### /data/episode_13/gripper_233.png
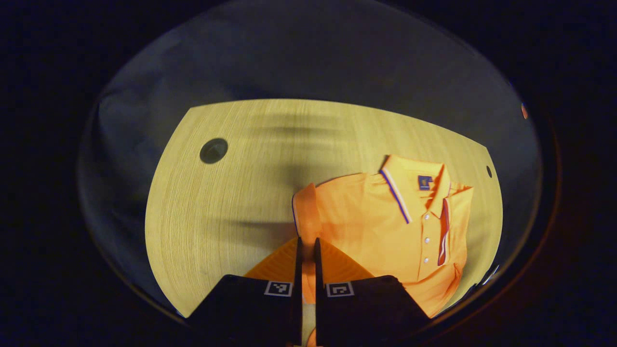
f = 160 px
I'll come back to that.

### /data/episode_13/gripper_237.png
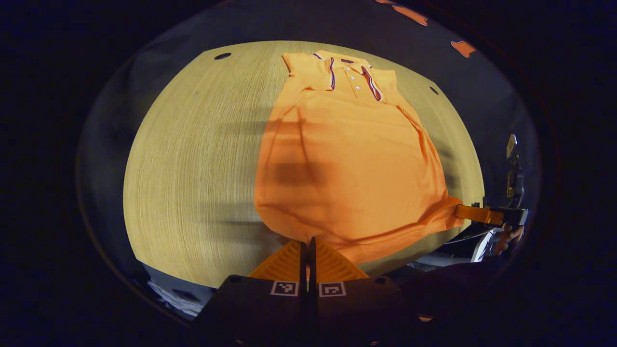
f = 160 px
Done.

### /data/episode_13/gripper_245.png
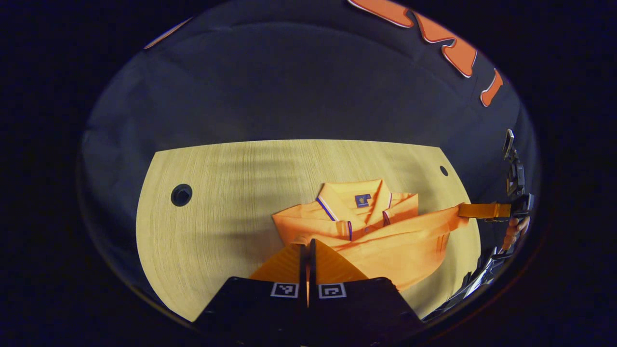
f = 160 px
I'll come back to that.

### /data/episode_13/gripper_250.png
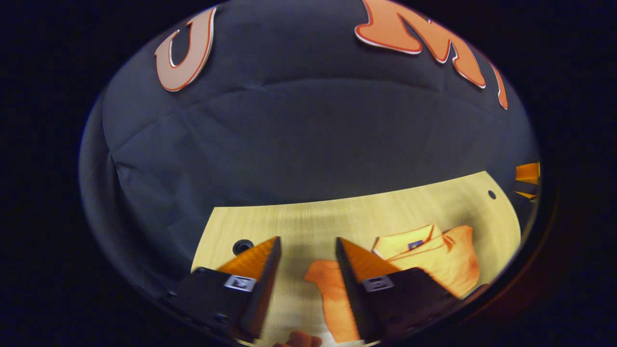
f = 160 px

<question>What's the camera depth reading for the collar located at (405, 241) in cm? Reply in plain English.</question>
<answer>28.8cm or so.</answer>
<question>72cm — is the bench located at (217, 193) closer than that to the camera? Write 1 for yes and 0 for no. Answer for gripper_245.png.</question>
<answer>1</answer>
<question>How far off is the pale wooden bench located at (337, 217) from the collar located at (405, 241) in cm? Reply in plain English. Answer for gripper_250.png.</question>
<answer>approx 19.7cm</answer>
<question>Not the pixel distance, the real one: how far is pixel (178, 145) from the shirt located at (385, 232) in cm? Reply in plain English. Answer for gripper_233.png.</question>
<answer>That's roughly 43.7cm.</answer>
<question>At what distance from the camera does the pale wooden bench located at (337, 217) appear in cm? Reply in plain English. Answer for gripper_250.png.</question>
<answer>Maybe 39.3cm.</answer>
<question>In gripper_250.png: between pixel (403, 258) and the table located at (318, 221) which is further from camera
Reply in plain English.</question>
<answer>The table located at (318, 221) is deeper.</answer>
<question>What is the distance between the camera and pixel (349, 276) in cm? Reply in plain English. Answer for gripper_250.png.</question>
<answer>The depth is 7.8cm.</answer>
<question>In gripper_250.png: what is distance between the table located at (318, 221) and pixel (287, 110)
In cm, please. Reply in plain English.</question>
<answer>About 31.1cm.</answer>
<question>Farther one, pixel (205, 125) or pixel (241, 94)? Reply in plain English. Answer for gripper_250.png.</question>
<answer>That would be pixel (205, 125).</answer>
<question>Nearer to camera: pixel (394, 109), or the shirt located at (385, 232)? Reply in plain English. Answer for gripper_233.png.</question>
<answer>That would be the shirt located at (385, 232).</answer>
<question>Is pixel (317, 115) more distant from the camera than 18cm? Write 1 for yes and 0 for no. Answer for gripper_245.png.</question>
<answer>1</answer>
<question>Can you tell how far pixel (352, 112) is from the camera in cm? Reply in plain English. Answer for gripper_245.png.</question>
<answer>That's 33.2cm.</answer>
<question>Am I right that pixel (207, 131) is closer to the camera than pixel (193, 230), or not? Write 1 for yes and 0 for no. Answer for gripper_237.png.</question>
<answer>0</answer>
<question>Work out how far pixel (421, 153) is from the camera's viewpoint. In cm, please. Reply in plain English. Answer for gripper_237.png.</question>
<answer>Pixel (421, 153) sits about 27.0cm away.</answer>
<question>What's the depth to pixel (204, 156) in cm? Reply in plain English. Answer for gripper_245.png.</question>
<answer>It's about 34.3cm away.</answer>
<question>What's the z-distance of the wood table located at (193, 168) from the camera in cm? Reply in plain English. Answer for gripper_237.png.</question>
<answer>Maybe 20.1cm.</answer>
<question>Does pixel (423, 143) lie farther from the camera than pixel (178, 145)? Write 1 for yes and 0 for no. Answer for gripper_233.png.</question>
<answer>1</answer>
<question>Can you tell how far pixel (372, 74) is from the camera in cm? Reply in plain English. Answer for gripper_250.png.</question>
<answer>The camera is 18.7cm from pixel (372, 74).</answer>
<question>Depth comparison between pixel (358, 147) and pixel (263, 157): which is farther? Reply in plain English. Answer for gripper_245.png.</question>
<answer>Pixel (358, 147), it's more distant.</answer>
